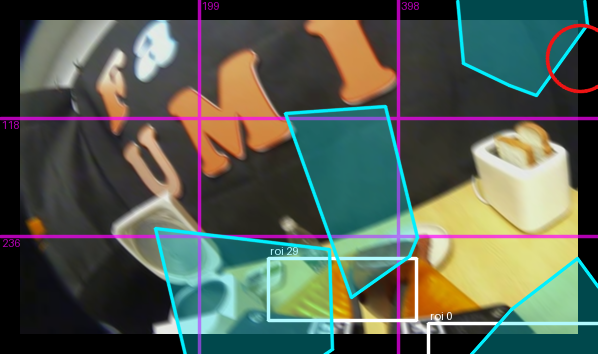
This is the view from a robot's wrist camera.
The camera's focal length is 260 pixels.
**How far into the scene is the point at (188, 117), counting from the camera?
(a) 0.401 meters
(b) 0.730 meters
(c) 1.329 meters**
(b)

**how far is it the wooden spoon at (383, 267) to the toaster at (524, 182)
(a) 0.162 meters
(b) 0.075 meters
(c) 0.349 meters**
(c)

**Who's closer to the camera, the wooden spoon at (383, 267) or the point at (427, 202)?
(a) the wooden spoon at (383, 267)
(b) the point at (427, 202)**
(a)

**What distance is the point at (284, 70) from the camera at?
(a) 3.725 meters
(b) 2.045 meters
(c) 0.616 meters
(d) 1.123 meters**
(c)

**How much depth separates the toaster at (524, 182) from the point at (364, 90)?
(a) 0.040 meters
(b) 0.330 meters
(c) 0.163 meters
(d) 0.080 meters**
(b)

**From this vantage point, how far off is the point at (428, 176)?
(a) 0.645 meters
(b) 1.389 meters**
(a)

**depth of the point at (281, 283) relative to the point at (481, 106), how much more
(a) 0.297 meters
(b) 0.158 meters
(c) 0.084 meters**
(b)

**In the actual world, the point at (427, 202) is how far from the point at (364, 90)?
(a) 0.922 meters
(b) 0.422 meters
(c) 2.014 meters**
(b)

